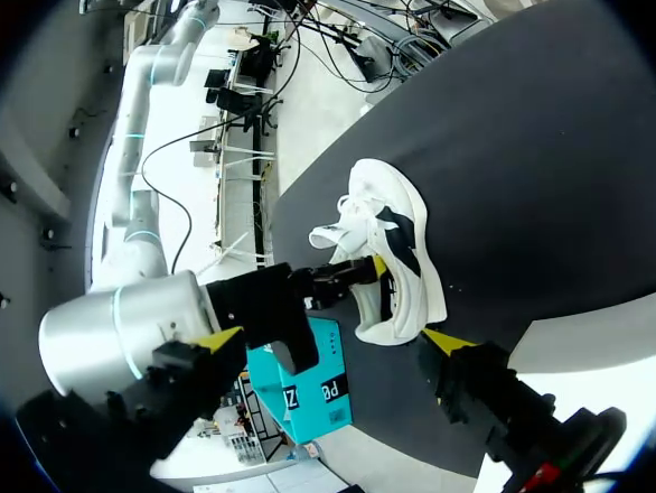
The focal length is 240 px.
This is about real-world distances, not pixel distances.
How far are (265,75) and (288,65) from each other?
4.064ft

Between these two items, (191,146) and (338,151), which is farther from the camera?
(191,146)

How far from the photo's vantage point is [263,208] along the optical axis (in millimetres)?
3429

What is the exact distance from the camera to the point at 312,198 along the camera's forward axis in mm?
613

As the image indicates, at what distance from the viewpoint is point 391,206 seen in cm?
31.1

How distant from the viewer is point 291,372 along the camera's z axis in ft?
0.702

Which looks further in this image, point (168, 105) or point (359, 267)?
point (168, 105)

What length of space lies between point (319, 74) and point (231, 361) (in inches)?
107.56

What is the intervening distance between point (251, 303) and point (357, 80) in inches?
75.90

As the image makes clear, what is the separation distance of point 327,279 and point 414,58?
125.1 cm

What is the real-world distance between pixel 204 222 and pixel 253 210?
2.619 ft

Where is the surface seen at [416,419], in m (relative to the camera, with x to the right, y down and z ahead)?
(0.160, 0.310, 0.317)

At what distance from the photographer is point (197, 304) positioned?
0.154 metres

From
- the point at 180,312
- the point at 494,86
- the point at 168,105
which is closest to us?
the point at 180,312

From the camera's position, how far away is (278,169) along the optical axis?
9.612ft

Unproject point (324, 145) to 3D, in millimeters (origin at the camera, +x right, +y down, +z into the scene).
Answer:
(-35, -913, 1991)

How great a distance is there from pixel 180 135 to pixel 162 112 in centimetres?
66.9

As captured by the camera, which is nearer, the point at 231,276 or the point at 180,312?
the point at 180,312

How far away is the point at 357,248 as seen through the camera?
29.6 cm

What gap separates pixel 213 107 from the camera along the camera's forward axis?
132.42 inches

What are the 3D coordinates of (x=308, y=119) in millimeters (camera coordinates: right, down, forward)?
(-206, -1344, 2233)

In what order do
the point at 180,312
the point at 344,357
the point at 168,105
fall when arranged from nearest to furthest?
the point at 180,312 → the point at 344,357 → the point at 168,105

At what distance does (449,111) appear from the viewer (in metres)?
0.270
